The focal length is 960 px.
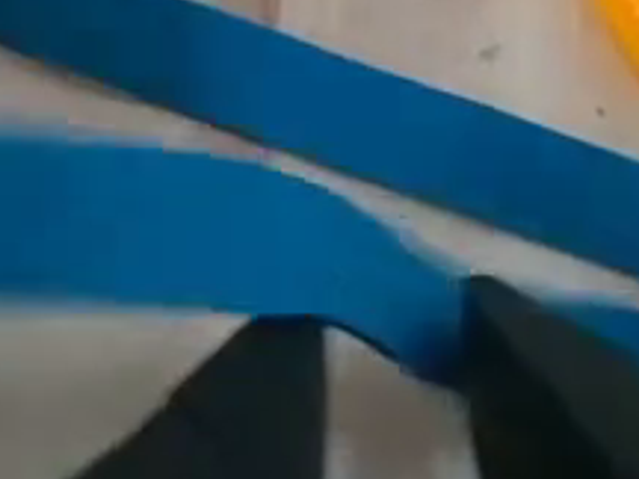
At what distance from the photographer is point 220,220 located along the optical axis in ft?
0.368

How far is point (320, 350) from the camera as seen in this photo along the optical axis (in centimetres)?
8.8

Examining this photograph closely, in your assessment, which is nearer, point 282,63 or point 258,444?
point 258,444

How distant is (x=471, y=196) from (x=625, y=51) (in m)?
0.041

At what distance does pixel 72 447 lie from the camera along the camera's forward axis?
0.394 ft

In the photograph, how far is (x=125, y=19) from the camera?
0.445ft

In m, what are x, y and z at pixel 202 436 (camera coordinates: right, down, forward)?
(-0.008, 0.014, 0.070)

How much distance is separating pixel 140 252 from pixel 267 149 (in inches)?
1.34

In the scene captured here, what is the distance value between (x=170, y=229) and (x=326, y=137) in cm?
3.5

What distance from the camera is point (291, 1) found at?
14.9 centimetres

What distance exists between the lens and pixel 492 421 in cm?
9.5

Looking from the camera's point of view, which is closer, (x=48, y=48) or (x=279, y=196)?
(x=279, y=196)

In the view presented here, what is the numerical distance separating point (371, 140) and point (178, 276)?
3.9 cm

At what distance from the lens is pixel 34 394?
122mm

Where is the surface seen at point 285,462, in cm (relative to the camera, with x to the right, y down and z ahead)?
(-0.2, 1.5, 6.7)

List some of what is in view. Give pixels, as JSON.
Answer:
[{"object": "blue band", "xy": [377, 314]}]

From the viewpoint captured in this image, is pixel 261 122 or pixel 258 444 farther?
pixel 261 122

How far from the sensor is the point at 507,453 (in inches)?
3.60
